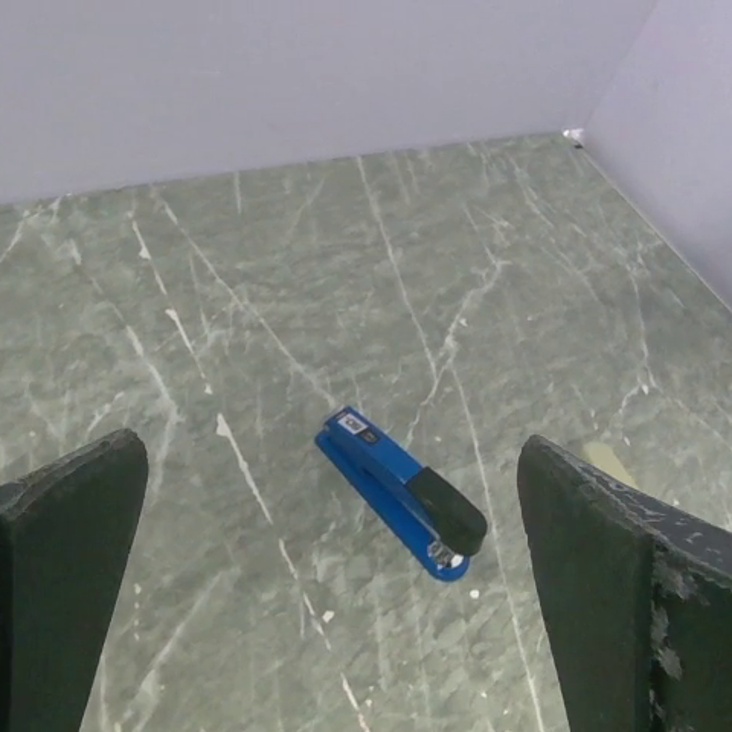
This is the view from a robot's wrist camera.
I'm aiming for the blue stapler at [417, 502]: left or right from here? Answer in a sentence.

To reach the blue stapler at [417, 502], the hand has to go right.

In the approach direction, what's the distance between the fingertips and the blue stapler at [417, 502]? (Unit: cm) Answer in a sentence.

The fingertips would draw level with the blue stapler at [417, 502] after a forward move of 14.2 cm.

